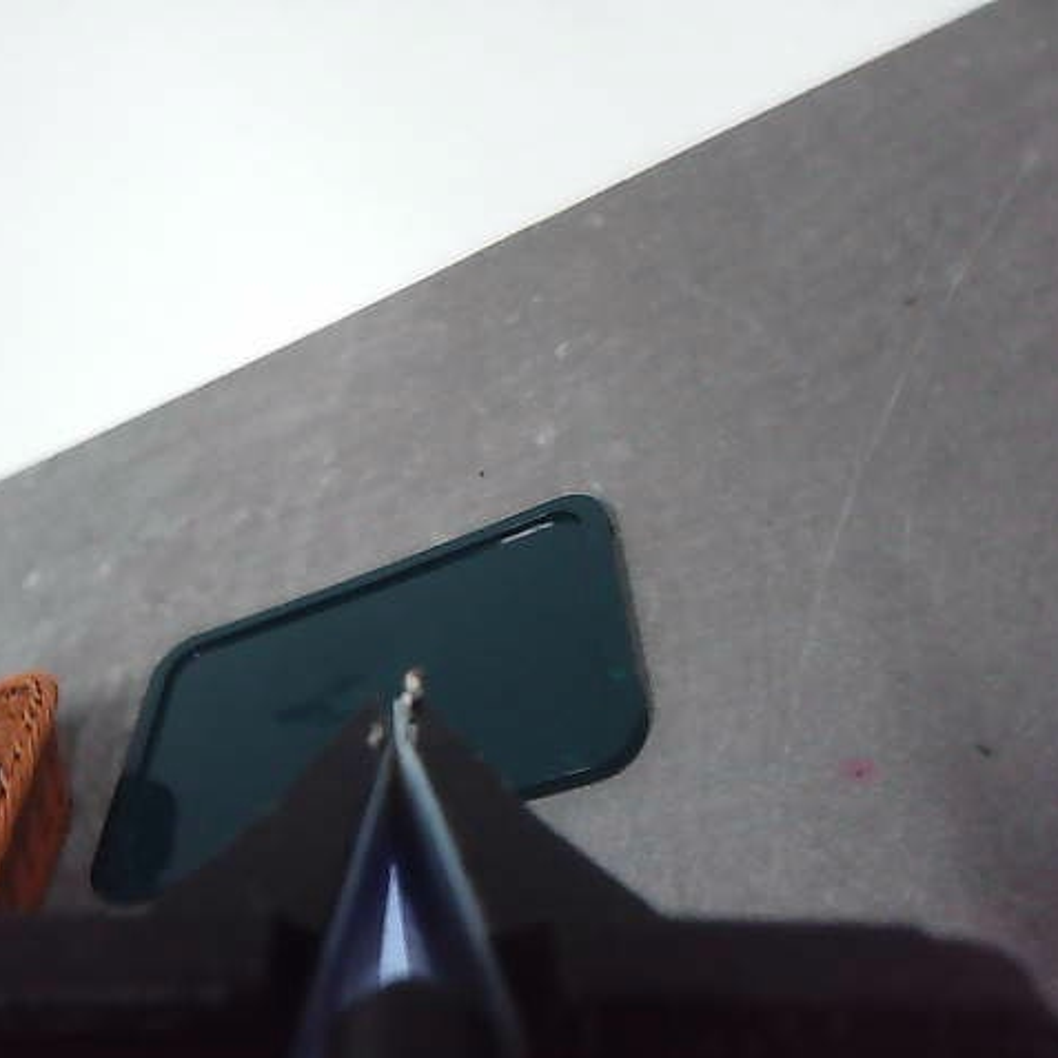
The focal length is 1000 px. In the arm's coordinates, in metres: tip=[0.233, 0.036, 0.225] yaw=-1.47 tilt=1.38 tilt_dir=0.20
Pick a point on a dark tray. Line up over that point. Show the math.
Dark tray: at (511, 644)
Going straight down, the gripper lands: below the image
Offset right in the image ≈ -0.040 m
Offset up in the image ≈ 0.256 m
Image right, in the arm's axes = (cos(yaw), sin(yaw)) = (cos(-1.47), sin(-1.47)) = (0.101, -0.995)
Image up, in the arm's axes = (-sin(yaw), cos(yaw)) = (0.995, 0.101)
Move = offset right * image right + offset up * image up = -0.040 * (0.101, -0.995) + 0.256 * (0.995, 0.101) = (0.251, 0.066) m
Target = tip + move = (0.233, 0.036) + (0.251, 0.066) = (0.484, 0.102) m
Distance to move = sqrt(0.251^2 + 0.066^2) = 0.260 m
Lined up to begin with (within 0.02 m)? 0.260 >= 0.02, so no
